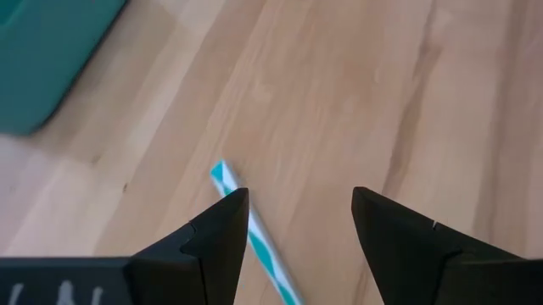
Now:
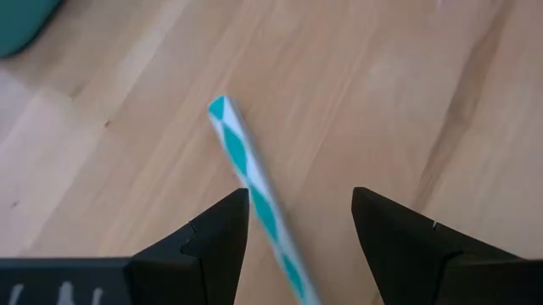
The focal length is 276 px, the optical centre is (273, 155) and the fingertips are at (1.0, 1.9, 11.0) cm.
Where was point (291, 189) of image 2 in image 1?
[281, 232]
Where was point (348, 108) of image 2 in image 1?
[318, 164]
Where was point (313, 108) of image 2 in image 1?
[292, 165]
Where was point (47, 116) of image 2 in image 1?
[71, 182]
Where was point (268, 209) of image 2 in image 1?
[265, 250]
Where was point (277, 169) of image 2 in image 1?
[269, 216]
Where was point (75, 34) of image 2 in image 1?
[89, 109]
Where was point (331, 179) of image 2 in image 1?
[311, 221]
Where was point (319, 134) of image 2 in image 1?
[299, 186]
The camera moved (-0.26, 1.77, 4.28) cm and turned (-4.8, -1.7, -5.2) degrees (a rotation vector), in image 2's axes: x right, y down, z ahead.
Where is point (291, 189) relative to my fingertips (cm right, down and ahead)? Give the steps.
Same point in image 1: (281, 232)
Lens distortion: small
With the camera's turn undone = (281, 232) rotated by (4.8, 1.7, 5.2) degrees = (283, 208)
Shift in y = 208 - 189 = 19 px
Pixels from centre = 208 - 155 = 53 px
Depth = (focal length · move down - pixels from centre · move ahead) / shift = (276 · 1.77 - 53 · 4.28) / 19 = (488.52 - 226.84) / 19 = 261.68 / 19 = 13.8 cm
Right of the camera = (x - centre x) · depth / focal length = (291 - 273) · 13.8 / 276 = 0.9 cm
Down from the camera = (y - centre y) · depth / focal length = (189 - 155) · 13.8 / 276 = 1.7 cm
Offset = (right, down, depth) - fingertips = (0.9, 1.7, 13.8) - (1.0, 1.9, 11.0) = (-0.1, -0.2, 2.8) cm
Between the fingers? no
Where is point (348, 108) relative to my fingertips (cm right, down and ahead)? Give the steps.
Same point in image 1: (318, 164)
Lens distortion: small
With the camera's turn undone = (318, 164) rotated by (4.8, 1.7, 5.2) degrees = (326, 145)
Shift in y = 145 - 108 = 37 px
Pixels from centre = 145 - 155 = -10 px
Depth = (focal length · move down - pixels from centre · move ahead) / shift = (276 · 1.77 - (-10) · 4.28) / 37 = (488.52 - (-42.8)) / 37 = 531.32 / 37 = 14.4 cm
Right of the camera = (x - centre x) · depth / focal length = (348 - 273) · 14.4 / 276 = 3.9 cm
Down from the camera = (y - centre y) · depth / focal length = (108 - 155) · 14.4 / 276 = -2.5 cm
Offset = (right, down, depth) - fingertips = (3.9, -2.5, 14.4) - (1.0, 1.9, 11.0) = (2.9, -4.4, 3.4) cm
Between the fingers? no
